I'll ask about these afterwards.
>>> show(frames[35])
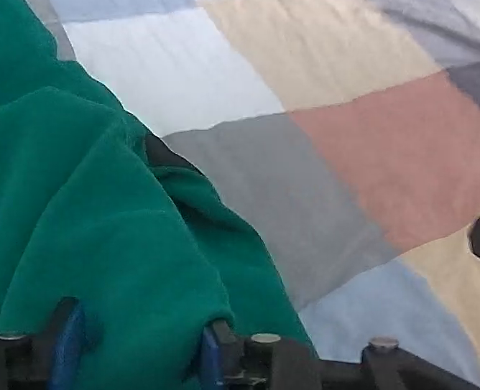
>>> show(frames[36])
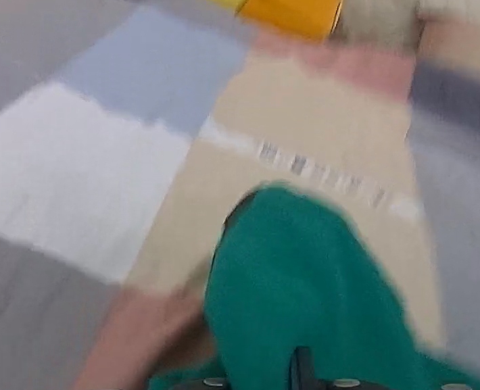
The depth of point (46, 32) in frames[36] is 52.3 cm.
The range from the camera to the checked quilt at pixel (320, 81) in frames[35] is 53.1 cm.
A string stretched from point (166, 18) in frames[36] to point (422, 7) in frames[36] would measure 58.8 cm.
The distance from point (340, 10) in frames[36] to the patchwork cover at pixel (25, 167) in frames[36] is 73.5 cm.
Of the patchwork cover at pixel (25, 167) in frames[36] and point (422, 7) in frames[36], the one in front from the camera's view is the patchwork cover at pixel (25, 167) in frames[36].
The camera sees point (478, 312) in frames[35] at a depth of 36.6 cm.
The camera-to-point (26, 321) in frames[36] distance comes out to 25.1 cm.
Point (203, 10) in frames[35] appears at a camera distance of 58.0 cm.
